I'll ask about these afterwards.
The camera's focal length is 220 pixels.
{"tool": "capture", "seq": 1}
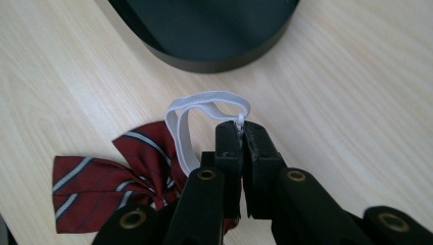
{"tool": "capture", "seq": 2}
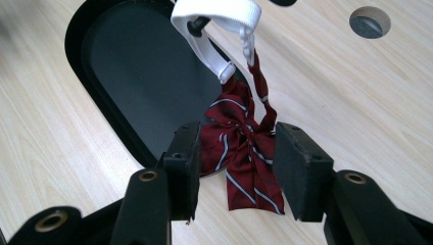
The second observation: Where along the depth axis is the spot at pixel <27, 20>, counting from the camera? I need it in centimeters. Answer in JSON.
{"result_cm": 35.0}
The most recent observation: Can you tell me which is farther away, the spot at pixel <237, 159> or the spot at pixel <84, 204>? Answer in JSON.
{"result": "spot at pixel <84, 204>"}
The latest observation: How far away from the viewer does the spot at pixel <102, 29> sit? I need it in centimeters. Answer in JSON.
{"result_cm": 32.6}
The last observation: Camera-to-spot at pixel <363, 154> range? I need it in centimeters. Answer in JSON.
{"result_cm": 24.5}
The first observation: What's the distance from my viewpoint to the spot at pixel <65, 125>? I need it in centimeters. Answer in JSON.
{"result_cm": 19.5}
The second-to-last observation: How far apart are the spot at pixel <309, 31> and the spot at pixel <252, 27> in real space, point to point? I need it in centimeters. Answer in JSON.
{"result_cm": 4.9}
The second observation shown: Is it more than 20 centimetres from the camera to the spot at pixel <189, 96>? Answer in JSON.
{"result": true}
